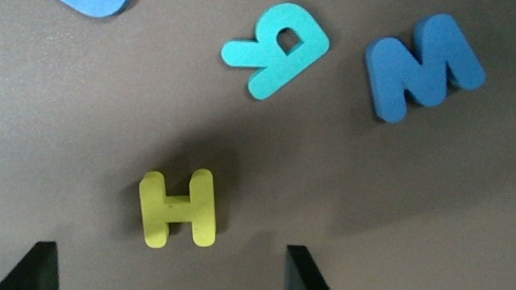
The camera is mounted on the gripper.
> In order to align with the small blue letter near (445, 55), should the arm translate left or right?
Right, I think.
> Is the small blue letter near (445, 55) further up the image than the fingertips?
Yes.
